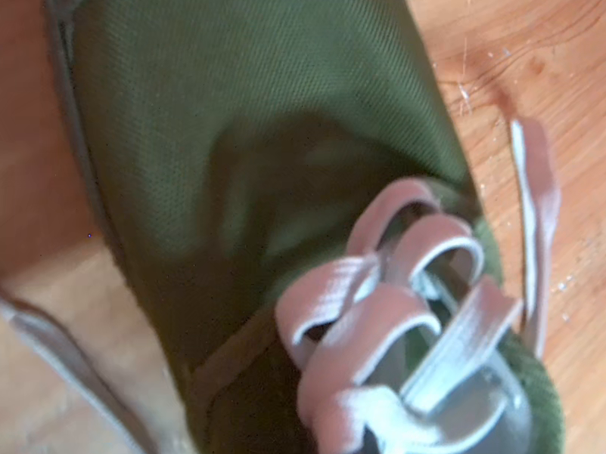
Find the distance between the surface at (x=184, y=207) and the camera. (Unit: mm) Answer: 120 millimetres.
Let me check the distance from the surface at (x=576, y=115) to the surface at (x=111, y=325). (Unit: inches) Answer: 8.4 inches.
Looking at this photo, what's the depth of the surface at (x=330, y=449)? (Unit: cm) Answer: 8.2 centimetres.
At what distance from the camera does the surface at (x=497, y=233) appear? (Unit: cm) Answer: 21.1 centimetres.
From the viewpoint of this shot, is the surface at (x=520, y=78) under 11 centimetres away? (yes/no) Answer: No.
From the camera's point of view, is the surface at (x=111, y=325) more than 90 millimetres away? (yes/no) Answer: Yes.
